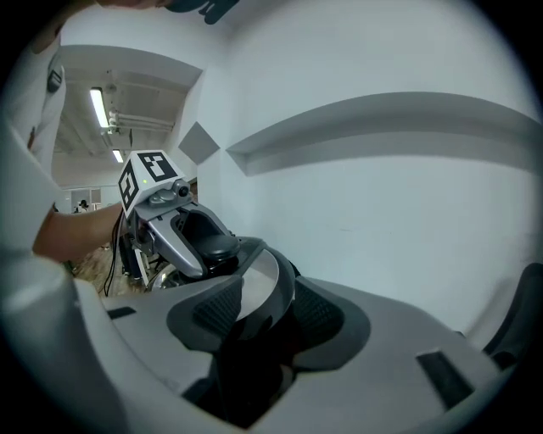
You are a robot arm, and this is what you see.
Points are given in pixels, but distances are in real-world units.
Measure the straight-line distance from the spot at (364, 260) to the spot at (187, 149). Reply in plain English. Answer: It comes to 121.4 cm.
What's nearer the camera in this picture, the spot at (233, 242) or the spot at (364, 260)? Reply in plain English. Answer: Going with the spot at (233, 242).
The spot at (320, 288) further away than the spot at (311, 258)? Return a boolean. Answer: False
